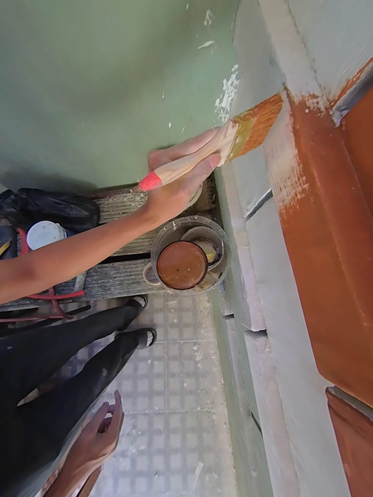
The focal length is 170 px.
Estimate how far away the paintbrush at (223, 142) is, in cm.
21.2
